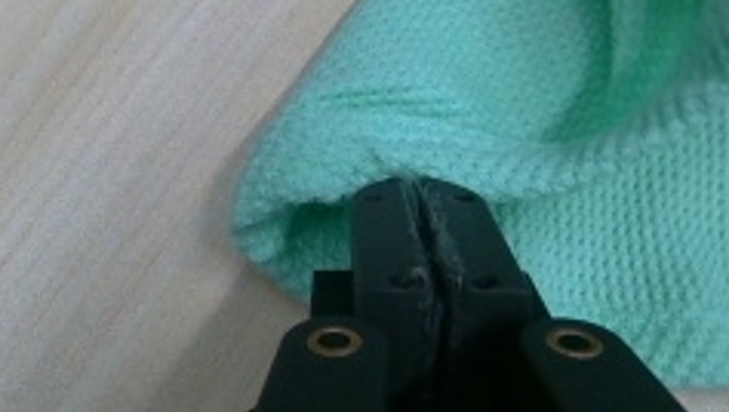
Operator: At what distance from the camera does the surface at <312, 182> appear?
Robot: around 9.4 centimetres
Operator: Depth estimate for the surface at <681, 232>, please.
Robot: around 12.1 centimetres
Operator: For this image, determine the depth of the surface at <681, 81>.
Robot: around 11.7 centimetres
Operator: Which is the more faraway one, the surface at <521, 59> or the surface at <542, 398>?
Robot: the surface at <521, 59>
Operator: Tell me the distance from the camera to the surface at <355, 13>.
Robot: around 12.5 centimetres
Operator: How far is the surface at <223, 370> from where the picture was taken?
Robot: around 10.9 centimetres
